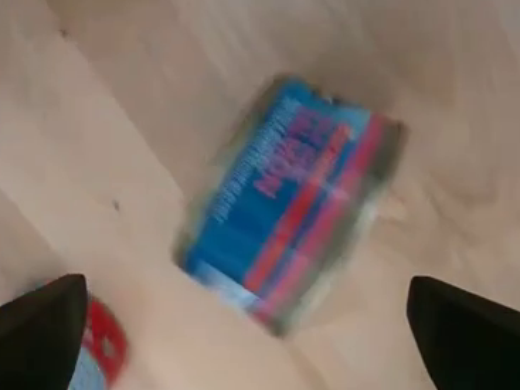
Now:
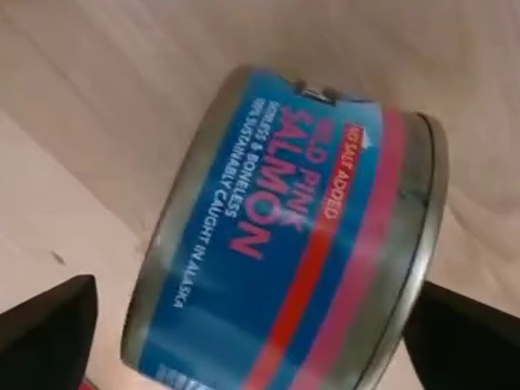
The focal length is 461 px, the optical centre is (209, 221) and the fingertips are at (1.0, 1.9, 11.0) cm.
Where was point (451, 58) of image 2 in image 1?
[434, 86]
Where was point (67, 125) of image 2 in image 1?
[149, 98]
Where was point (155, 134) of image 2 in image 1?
[214, 112]
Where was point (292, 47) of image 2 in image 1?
[325, 63]
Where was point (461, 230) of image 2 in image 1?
[436, 216]
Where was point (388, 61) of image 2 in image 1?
[393, 82]
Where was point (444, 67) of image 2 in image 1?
[429, 91]
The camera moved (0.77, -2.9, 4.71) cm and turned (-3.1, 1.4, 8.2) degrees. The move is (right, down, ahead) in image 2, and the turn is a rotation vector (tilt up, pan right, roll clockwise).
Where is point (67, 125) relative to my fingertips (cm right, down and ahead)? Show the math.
Same point in image 1: (149, 98)
Lens distortion: small
With the camera's turn undone = (149, 98) rotated by (3.1, -1.4, -8.2) degrees = (117, 81)
Parallax in x = 117 - 67 = 50 px
Pixels from centre = 117 - 209 = -92 px
Depth = (focal length × move right - pixels from centre × move ahead) / parallax = (461 × 0.77 - (-92) × 4.71) / 50 = (354.97 - (-433.32)) / 50 = 788.29 / 50 = 15.8 cm
Right of the camera = (x - centre x) × depth / focal length = (67 - 209) × 15.8 / 461 = -4.9 cm
Down from the camera = (y - centre y) × depth / focal length = (125 - 221) × 15.8 / 461 = -3.3 cm
Offset = (right, down, depth) - fingertips = (-4.9, -3.3, 15.8) - (1.0, 1.9, 11.0) = (-5.9, -5.2, 4.8) cm
Would the fingertips close on that exact spot? no
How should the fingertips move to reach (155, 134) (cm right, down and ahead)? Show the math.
Same point in image 1: (214, 112)
Lens distortion: small
With the camera's turn undone = (214, 112) rotated by (3.1, -1.4, -8.2) degrees = (185, 87)
Parallax in y = 87 - 134 = -47 px
Pixels from centre = 87 - 221 = -134 px
Depth = (focal length × move down - pixels from centre × move ahead) / parallax = (461 × (-2.9) - (-134) × 4.71) / (-47) = (-1336.9 - (-631.14)) / (-47) = -705.76 / (-47) = 15.0 cm
Right of the camera = (x - centre x) × depth / focal length = (155 - 209) × 15.0 / 461 = -1.8 cm
Down from the camera = (y - centre y) × depth / focal length = (134 - 221) × 15.0 / 461 = -2.8 cm
Offset = (right, down, depth) - fingertips = (-1.8, -2.8, 15.0) - (1.0, 1.9, 11.0) = (-2.8, -4.7, 4.0) cm
Would the fingertips close on that exact spot? no
